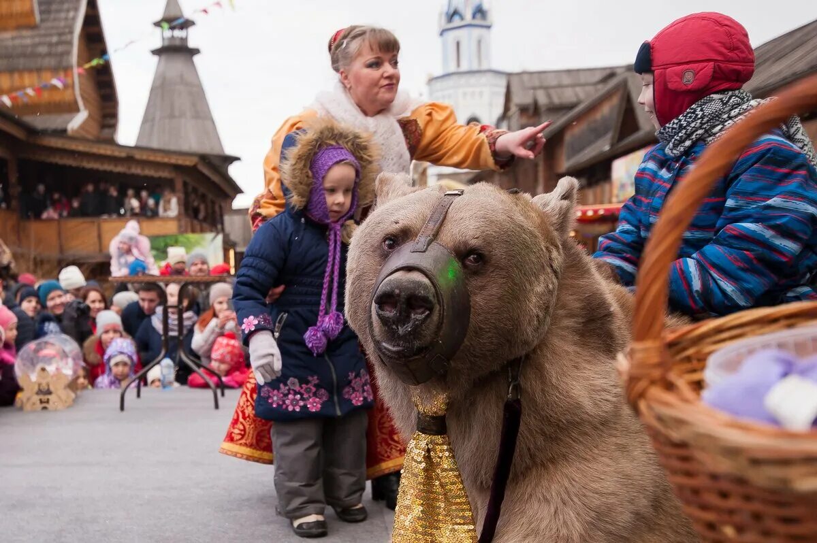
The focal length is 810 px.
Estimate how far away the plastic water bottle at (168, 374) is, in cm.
808.6
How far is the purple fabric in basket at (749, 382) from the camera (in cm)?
111.8
